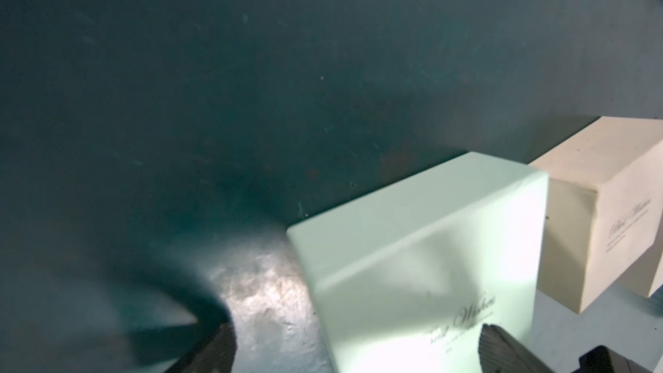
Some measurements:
Measured from the fingertips, the mint-green jewelry box at pixel (424, 251) is 46 millimeters away.
